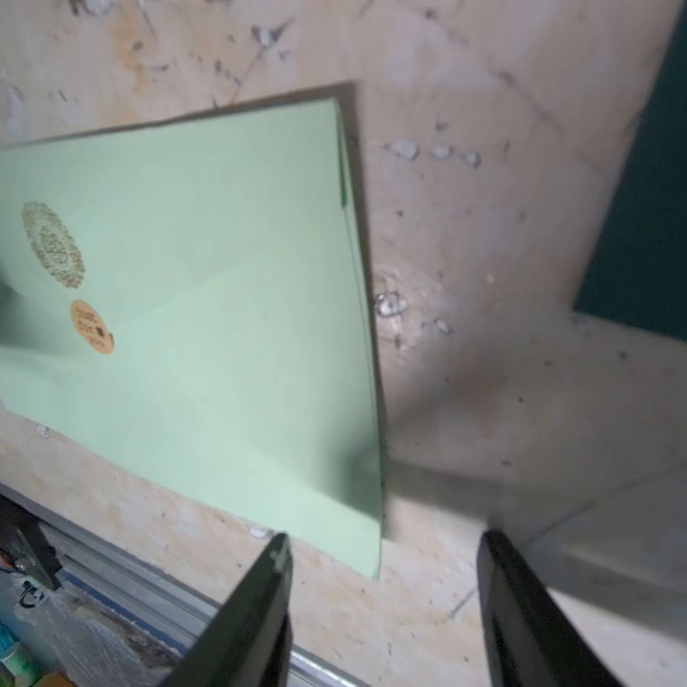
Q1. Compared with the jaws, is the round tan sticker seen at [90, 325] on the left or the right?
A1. left

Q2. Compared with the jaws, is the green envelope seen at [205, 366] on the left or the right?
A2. left

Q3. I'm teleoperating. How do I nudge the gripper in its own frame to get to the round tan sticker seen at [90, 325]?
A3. left by 0.098 meters; up by 0.032 meters; forward by 0.057 meters

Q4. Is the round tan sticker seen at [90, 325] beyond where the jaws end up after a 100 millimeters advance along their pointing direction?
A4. no

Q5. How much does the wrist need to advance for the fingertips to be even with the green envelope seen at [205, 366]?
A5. approx. 0.035 meters

